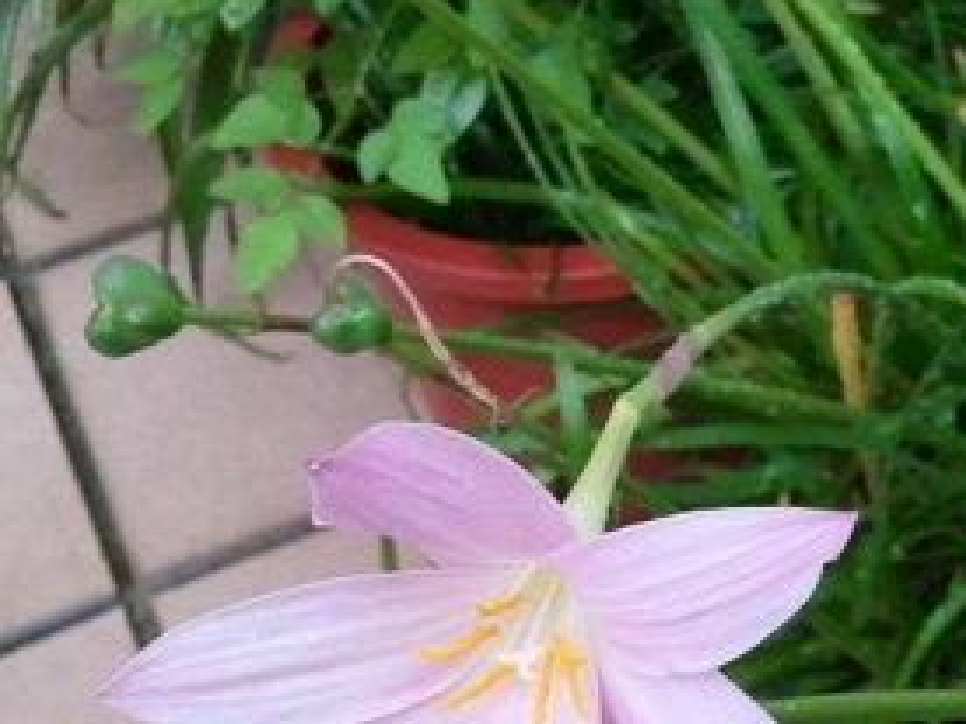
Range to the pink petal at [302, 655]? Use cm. Approximately 36.0 cm.
